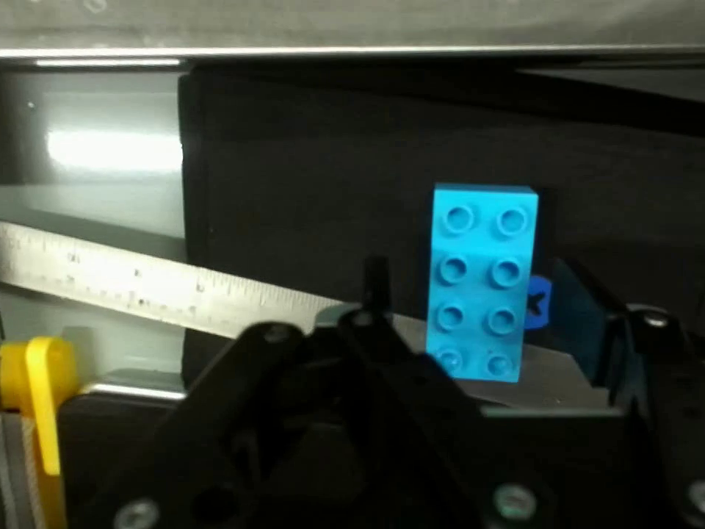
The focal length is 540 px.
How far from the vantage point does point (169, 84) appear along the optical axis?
21.5 centimetres

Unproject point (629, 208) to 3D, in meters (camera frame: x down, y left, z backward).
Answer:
(-0.019, -0.096, -0.182)

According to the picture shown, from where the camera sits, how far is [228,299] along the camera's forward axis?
21.1 cm

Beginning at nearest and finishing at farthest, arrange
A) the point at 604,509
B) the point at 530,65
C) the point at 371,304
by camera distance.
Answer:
the point at 604,509
the point at 371,304
the point at 530,65

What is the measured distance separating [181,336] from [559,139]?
0.175m

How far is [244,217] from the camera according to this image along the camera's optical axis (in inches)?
8.04

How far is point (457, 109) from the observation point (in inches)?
7.27

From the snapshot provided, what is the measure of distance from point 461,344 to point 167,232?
0.129 metres

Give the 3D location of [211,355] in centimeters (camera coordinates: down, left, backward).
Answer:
(3.8, 5.8, -22.6)

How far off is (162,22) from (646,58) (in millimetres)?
147

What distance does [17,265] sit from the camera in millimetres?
225

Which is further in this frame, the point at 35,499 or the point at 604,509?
the point at 35,499

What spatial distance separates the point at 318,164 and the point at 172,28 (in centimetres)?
6.2

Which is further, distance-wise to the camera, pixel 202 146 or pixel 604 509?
pixel 202 146

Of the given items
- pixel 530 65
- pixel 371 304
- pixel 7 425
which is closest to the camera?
pixel 371 304

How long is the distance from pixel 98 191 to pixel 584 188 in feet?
0.624

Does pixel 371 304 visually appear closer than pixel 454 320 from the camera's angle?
Yes

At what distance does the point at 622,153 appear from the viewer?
179 millimetres

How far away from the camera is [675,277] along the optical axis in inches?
7.32

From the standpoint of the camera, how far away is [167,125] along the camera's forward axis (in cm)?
21.8

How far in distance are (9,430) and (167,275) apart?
0.109m

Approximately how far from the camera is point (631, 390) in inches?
4.04

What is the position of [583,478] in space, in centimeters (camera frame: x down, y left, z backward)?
(3.2, -3.5, -7.9)
